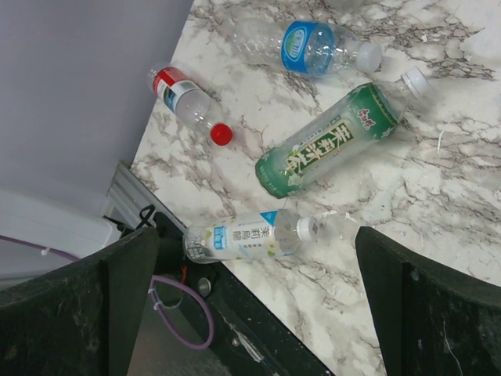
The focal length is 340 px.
Prompt: If a vertical line is drawn on the image halfway between the red-capped bottle near (190, 103) and the green tea bottle near (358, 121), is the green tea bottle near (358, 121) to its right or left?
Response: Right

Prompt: Which of the green tea bottle near (358, 121) or the red-capped bottle near (190, 103) would a ball rolled straight from the camera at constant speed take longer to hit, if aimed at each in turn?
Response: The red-capped bottle

Prompt: Would the green tea bottle near (358, 121) lead if the green tea bottle near (358, 121) and the red-capped bottle near (190, 103) got reeled in toward the camera together?
Response: Yes

Prompt: Suppose the blue label near (220, 230) and the green tea bottle near (358, 121) swapped positions. From the camera's view, which side of the blue label near (220, 230) would the green tea bottle near (358, 121) sit on, right or left?
Response: Left

Prompt: If a loop walks image rows from top to bottom, which of the green tea bottle near (358, 121) or the blue label near (220, 230) does it hit first?
Response: The green tea bottle

Prompt: Suppose you tipped the photo onto its side so its top edge faced right. Which of the red-capped bottle near (190, 103) or the blue label near (220, 230) would sit nearer the right edge?
Response: The red-capped bottle

